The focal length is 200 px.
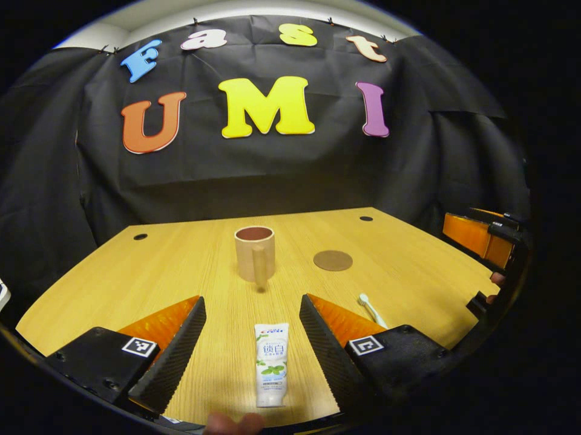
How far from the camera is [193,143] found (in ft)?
1.882

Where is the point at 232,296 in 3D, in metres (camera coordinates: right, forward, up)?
(-0.091, 0.285, -0.149)

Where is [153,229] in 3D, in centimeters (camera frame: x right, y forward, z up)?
(-46.0, 53.5, -4.6)

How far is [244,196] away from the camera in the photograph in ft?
2.211

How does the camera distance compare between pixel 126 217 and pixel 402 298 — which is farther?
pixel 126 217

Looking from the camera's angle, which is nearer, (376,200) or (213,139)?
(213,139)

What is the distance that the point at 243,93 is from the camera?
1.822ft

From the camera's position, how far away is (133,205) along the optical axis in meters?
0.565

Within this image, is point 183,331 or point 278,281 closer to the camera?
point 183,331

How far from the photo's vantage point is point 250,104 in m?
0.576

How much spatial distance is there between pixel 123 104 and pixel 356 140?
98.4 centimetres

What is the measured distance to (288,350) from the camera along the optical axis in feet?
0.621

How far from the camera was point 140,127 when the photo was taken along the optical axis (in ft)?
1.629

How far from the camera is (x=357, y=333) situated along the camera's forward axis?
8.6cm

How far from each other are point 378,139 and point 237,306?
2.668 ft

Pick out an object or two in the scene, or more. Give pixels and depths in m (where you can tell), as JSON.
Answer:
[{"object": "desk", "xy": [160, 266], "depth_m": 0.341}, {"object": "cup", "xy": [254, 254], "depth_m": 0.297}, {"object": "toothpaste", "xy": [271, 371]}, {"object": "coaster", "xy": [333, 260], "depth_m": 0.402}]

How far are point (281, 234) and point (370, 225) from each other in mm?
295

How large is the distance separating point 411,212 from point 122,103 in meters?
1.368
